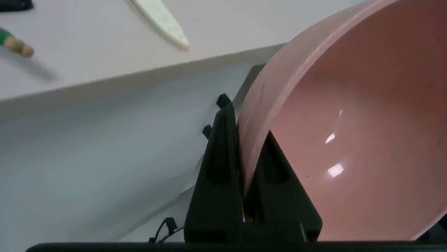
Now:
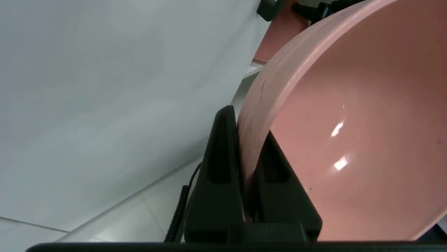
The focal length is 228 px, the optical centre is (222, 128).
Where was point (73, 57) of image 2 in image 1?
[85, 184]
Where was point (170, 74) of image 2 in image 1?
[143, 173]
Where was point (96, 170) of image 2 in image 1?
[80, 235]
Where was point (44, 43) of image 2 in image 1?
[71, 183]
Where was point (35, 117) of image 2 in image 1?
[52, 215]
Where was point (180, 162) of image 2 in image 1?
[149, 216]
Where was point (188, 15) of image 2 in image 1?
[157, 148]
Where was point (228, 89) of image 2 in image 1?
[189, 168]
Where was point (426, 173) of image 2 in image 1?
out of view
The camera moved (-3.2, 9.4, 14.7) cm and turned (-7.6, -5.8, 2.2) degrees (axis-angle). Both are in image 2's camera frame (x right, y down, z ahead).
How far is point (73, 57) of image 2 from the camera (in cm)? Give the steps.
Match in image 1: (85, 184)
Lens distortion: small
Corrected for the turn = (85, 184) rotated by (7.6, 5.8, -2.2) degrees = (119, 155)
Disparity in y = 155 - 57 = 98 px
Pixels from centre = 155 - 128 = 27 px
Depth = (focal length × move down - pixels from centre × move ahead) / disparity = (228 × 9.4 - 27 × 14.7) / 98 = (2143.2 - 396.9) / 98 = 1746.3 / 98 = 17.8 cm
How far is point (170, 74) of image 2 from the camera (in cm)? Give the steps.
Match in image 1: (143, 173)
Lens distortion: small
Corrected for the turn = (143, 173) rotated by (7.6, 5.8, -2.2) degrees = (170, 144)
Disparity in y = 144 - 74 = 70 px
Pixels from centre = 144 - 128 = 16 px
Depth = (focal length × move down - pixels from centre × move ahead) / disparity = (228 × 9.4 - 16 × 14.7) / 70 = (2143.2 - 235.2) / 70 = 1908 / 70 = 27.3 cm
